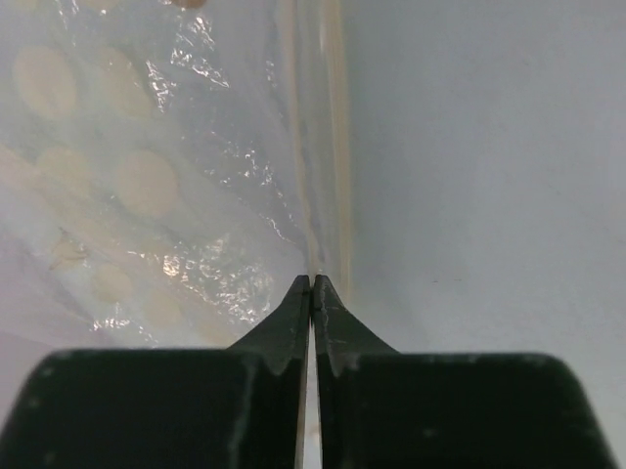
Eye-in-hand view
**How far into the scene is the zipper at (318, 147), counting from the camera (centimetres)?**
12.3 cm

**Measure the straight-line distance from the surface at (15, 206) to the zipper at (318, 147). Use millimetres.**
175 mm

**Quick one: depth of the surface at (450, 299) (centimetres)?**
12.9 cm

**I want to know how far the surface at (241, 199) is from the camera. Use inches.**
5.9 in

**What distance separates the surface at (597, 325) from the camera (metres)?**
0.109 m

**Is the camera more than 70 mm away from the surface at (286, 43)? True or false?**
true

